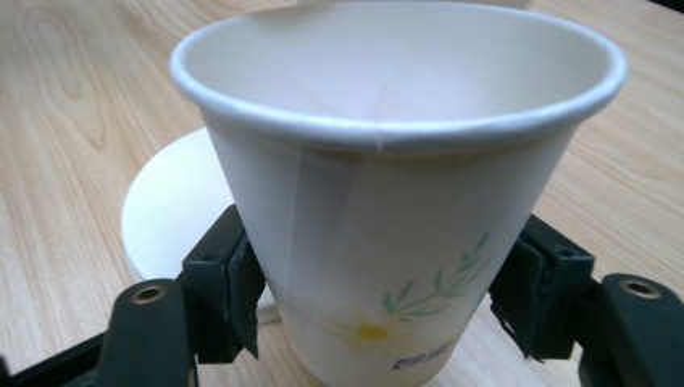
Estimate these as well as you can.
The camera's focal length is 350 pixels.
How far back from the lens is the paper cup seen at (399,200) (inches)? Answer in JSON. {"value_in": 1.7}
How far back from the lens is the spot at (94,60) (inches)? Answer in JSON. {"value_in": 8.8}
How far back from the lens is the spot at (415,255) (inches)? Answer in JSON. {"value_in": 2.0}
